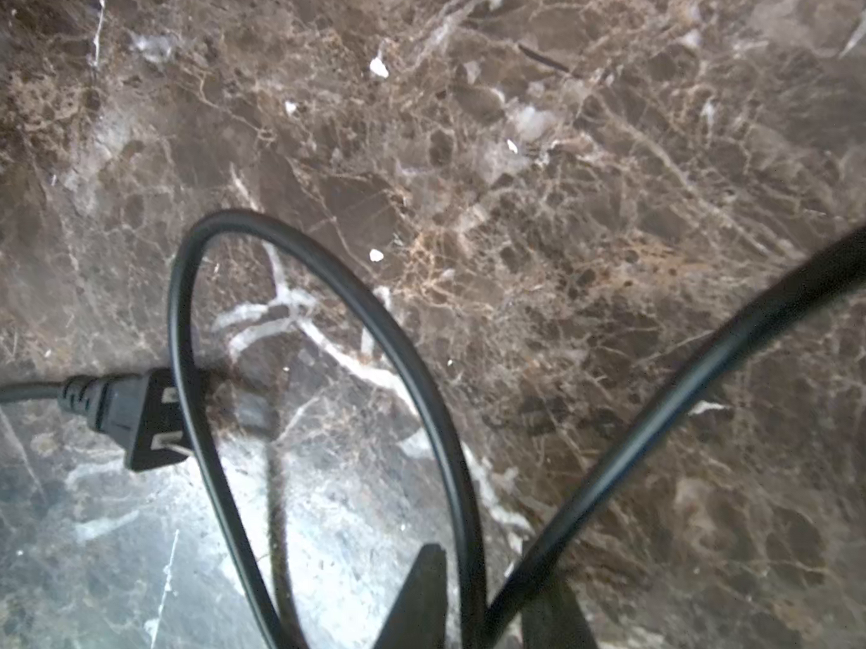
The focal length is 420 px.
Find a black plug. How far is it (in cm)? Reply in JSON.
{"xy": [126, 405], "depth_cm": 12.0}
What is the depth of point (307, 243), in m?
0.12
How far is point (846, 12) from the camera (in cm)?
12.1
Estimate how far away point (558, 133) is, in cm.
12.8
